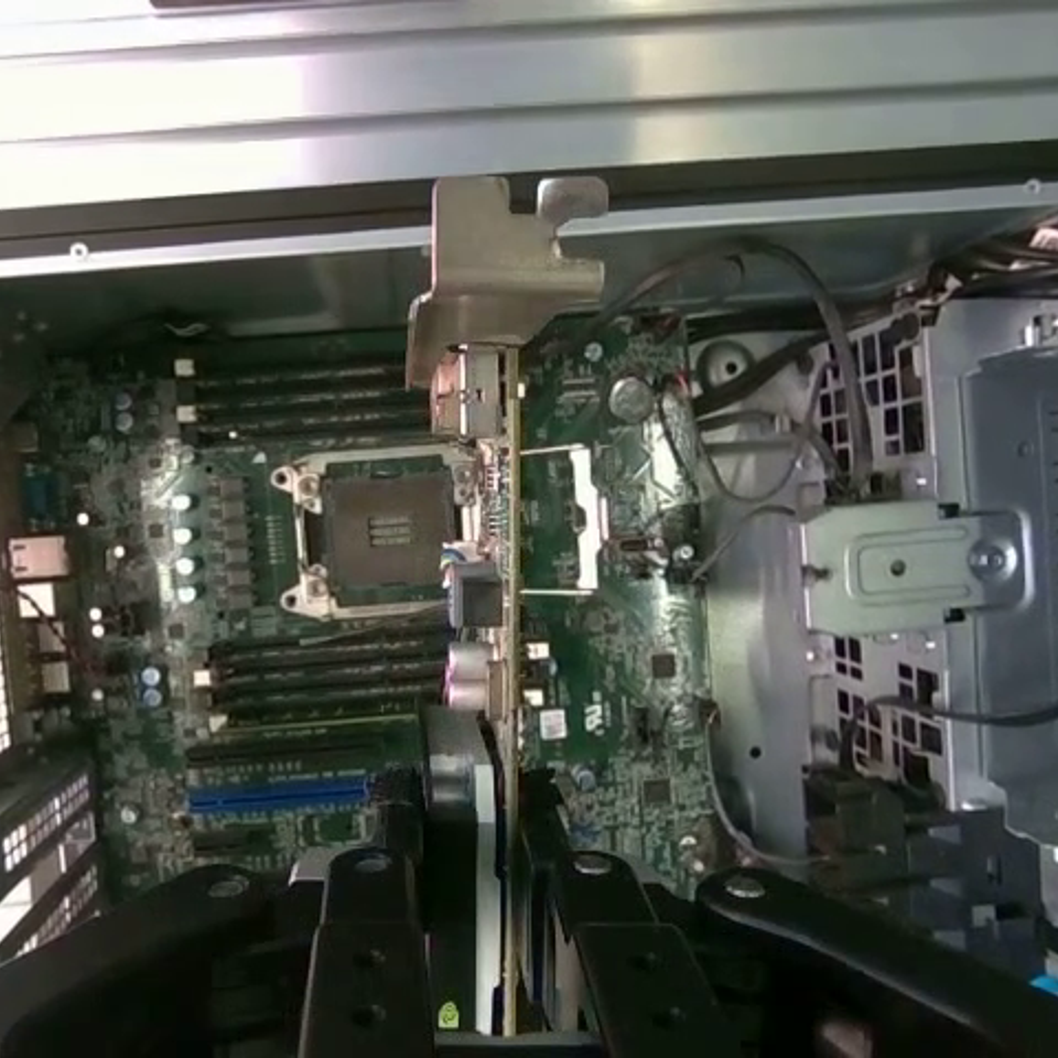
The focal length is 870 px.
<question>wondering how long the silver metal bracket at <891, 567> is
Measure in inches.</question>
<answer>Around 3.3 in.</answer>
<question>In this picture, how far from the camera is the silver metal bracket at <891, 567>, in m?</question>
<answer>Around 0.321 m.</answer>
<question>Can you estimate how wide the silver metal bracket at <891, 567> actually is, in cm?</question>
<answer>Around 4.9 cm.</answer>
